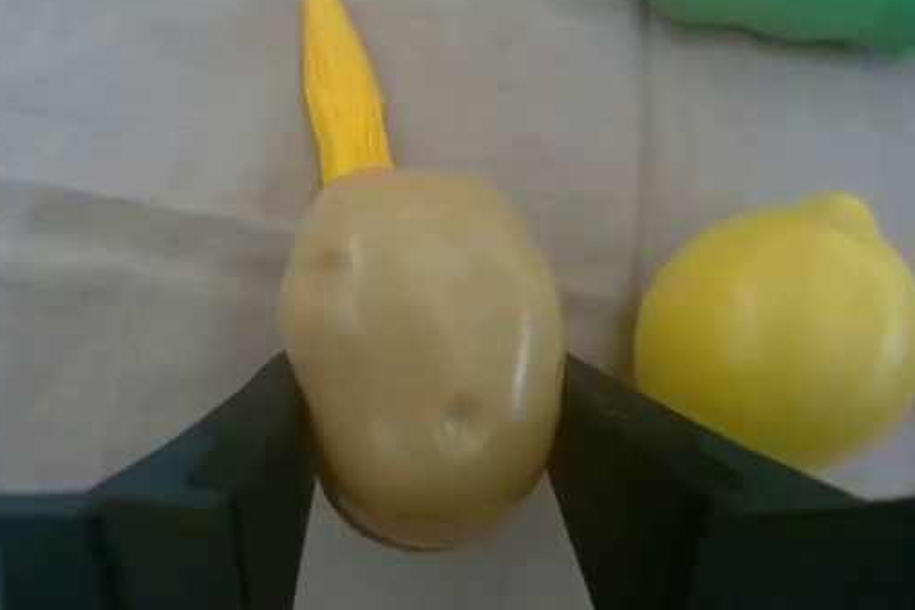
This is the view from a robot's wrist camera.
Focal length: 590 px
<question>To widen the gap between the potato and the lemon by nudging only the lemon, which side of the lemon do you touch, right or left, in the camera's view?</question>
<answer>left</answer>
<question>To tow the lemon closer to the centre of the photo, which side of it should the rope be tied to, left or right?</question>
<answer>left</answer>
